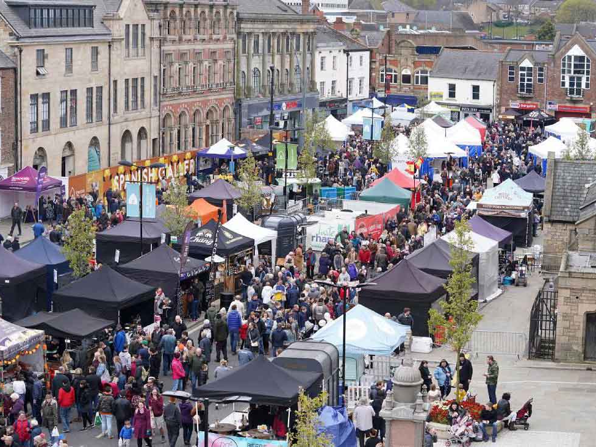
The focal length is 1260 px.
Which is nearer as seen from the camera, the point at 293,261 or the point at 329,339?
the point at 329,339

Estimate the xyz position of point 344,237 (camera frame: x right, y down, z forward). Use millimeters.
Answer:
(1681, 502, 44932)

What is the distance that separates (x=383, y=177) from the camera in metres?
53.3

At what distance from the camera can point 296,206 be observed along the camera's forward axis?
2056 inches

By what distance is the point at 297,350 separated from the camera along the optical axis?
27860 millimetres

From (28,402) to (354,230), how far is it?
67.3 ft

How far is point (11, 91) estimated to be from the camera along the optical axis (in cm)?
5432

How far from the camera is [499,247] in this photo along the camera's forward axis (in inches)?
1754

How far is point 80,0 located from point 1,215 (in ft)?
50.4

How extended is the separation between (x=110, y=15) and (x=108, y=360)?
35.9 m

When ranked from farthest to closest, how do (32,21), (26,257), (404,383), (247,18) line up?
(247,18) > (32,21) > (26,257) > (404,383)

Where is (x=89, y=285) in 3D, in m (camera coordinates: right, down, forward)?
(-5.43, 1.62, 32.67)

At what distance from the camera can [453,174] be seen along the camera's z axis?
6385 cm

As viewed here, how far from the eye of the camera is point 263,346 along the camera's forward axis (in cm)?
3291

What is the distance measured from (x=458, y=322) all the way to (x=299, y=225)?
16430 mm

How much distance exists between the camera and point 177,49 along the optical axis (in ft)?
231

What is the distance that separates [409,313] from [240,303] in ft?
15.1

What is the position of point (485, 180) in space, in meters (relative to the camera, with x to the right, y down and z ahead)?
(9.78, -2.22, 65.34)

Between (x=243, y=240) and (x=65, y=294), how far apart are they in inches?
369

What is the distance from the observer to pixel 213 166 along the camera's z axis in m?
65.0

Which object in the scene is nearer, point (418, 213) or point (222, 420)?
point (222, 420)

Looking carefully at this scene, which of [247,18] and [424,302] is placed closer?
[424,302]

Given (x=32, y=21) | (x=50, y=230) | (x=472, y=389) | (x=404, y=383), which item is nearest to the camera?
(x=404, y=383)
